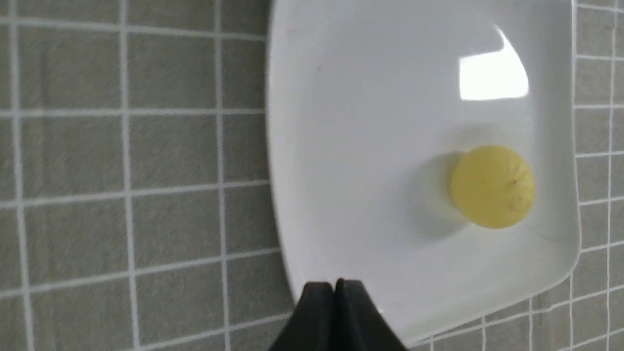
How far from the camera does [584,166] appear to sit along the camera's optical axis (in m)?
0.413

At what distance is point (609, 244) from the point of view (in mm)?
429

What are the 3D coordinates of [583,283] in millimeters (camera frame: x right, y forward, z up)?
(221, 415, -88)

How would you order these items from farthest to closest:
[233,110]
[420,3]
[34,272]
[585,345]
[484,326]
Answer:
1. [585,345]
2. [484,326]
3. [420,3]
4. [233,110]
5. [34,272]

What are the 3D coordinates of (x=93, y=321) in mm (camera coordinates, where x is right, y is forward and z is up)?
(-111, 259, -74)

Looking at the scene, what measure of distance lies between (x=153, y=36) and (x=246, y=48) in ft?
0.166

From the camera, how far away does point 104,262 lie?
10.26 inches

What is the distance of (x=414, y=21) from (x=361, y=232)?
138 millimetres

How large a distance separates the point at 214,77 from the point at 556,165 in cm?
26.4

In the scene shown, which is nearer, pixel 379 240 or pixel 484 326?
pixel 379 240

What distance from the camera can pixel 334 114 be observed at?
30.3 cm

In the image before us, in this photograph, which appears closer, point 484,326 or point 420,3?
point 420,3

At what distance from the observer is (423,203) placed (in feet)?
1.105

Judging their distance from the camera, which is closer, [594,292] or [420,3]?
[420,3]

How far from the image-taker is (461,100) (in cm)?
34.8

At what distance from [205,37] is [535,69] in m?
0.241

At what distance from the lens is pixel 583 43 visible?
0.410 m

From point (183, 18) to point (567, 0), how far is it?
0.267 metres

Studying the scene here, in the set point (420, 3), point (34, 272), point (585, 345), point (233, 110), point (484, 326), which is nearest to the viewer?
point (34, 272)

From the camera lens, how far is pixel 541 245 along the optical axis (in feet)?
1.265

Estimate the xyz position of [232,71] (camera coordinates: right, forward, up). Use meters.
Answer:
(-0.045, 0.287, 0.059)

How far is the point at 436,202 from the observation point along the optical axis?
34.2cm

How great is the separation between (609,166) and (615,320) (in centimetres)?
13.2
